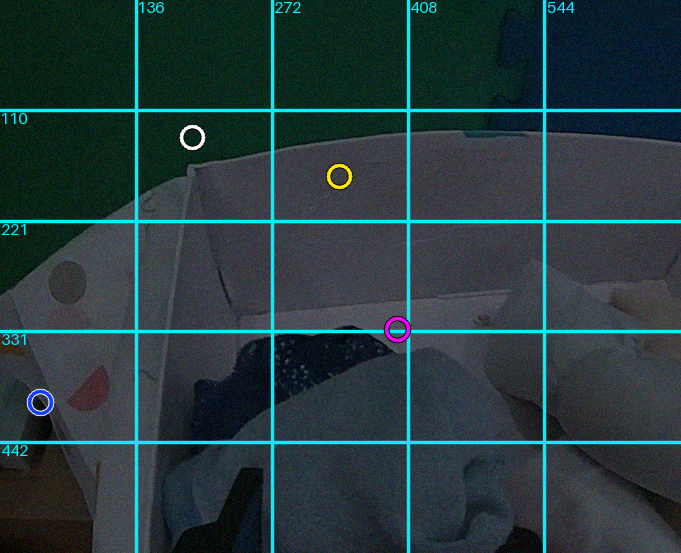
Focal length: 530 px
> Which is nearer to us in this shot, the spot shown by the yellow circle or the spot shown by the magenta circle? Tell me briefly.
The spot shown by the yellow circle, it seems.
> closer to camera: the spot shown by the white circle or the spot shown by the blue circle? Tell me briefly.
The spot shown by the white circle, it seems.
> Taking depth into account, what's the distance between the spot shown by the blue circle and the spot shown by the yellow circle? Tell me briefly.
477 mm or so.
